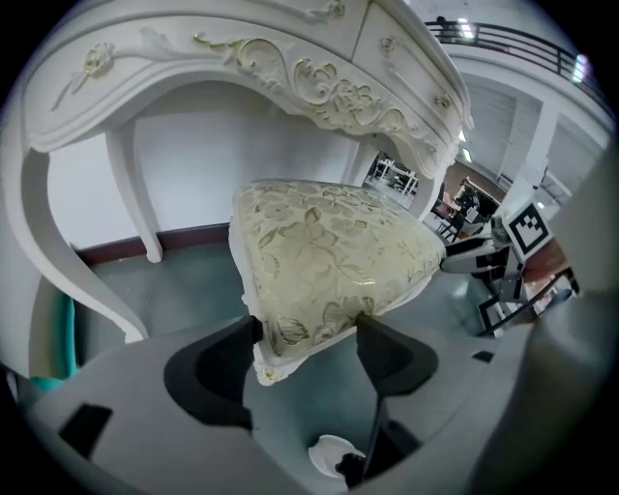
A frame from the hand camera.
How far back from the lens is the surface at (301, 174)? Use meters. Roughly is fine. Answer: Close to 0.62 meters.
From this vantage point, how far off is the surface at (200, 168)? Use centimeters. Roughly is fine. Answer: 41 centimeters from the camera.
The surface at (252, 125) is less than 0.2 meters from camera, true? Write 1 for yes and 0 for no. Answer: 0
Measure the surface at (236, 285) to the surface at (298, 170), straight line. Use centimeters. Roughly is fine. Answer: Somewhere around 54 centimeters.
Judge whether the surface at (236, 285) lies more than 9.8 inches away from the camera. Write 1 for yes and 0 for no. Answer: 1
